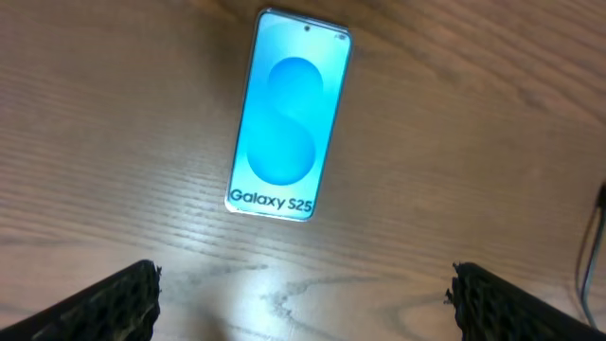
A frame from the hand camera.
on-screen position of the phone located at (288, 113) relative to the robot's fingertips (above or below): above
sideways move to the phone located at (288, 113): left: 1.2cm
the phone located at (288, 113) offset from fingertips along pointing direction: 14.9cm
